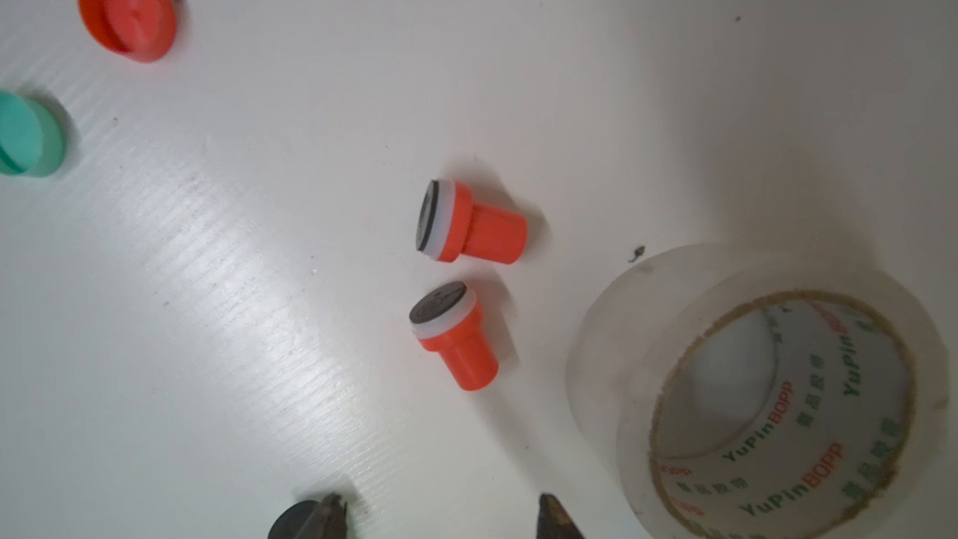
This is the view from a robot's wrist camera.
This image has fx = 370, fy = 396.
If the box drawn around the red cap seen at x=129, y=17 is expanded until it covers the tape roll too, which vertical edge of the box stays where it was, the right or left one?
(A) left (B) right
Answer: (A)
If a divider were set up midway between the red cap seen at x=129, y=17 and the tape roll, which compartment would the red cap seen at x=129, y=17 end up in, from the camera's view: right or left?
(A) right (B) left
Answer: (B)
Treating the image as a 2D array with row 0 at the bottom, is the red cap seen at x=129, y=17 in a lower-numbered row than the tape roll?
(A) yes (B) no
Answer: (B)
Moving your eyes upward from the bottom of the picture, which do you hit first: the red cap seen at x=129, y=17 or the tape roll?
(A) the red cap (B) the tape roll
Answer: (B)
